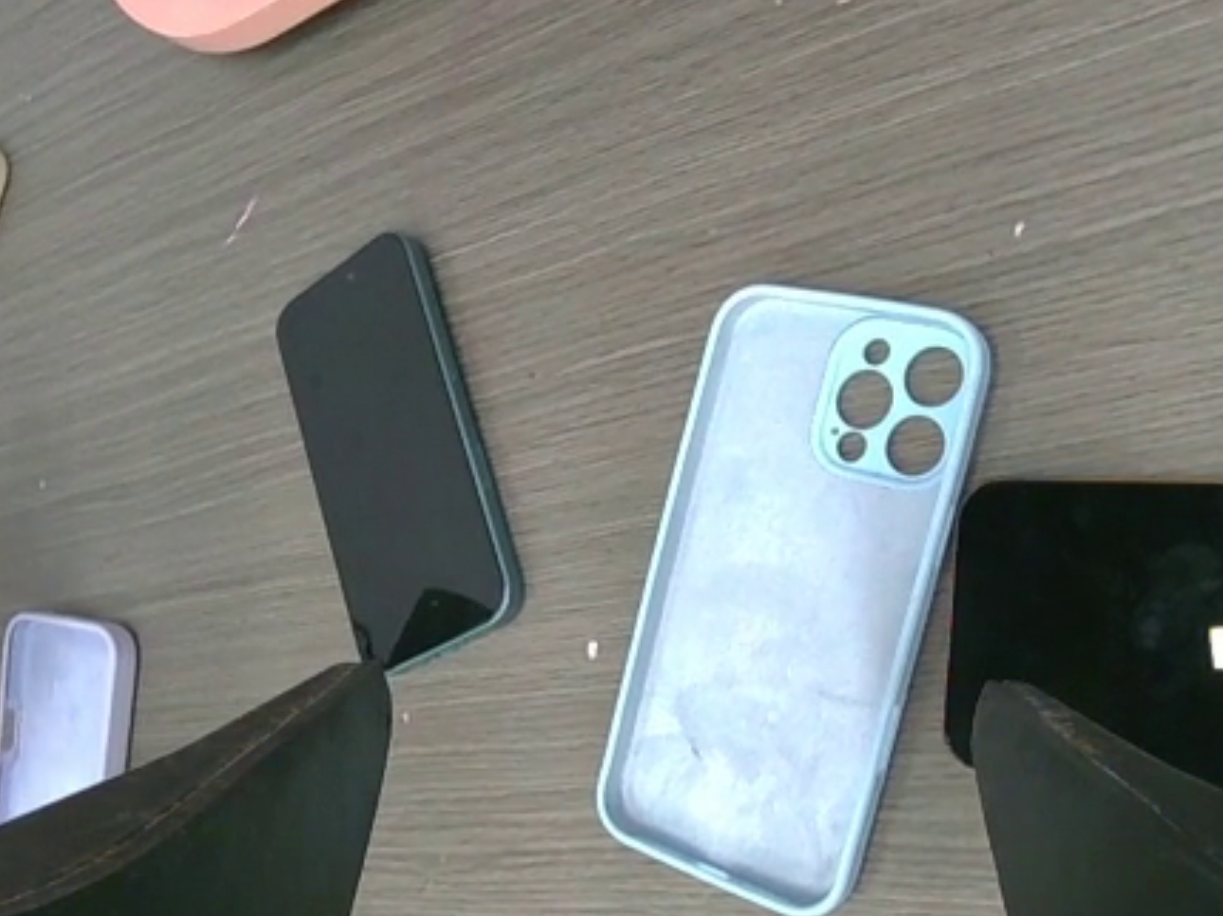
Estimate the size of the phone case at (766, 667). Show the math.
Physical size ≈ 16.8 cm
Edge pixels: (710, 879), (866, 299)
Size in pixels = √((866 − 710)² + (879 − 299)²) = 601 px
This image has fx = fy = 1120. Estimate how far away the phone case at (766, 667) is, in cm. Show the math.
Depth = focal length × physical size / size in pixels = 1120 × 16.8 / 601 = 31.3 cm
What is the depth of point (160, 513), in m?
0.453
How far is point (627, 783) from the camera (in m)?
0.334
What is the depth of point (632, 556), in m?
0.343
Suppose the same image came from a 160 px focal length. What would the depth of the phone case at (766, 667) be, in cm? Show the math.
Depth = focal length × physical size / size in pixels = 160 × 16.8 / 601 = 4.5 cm
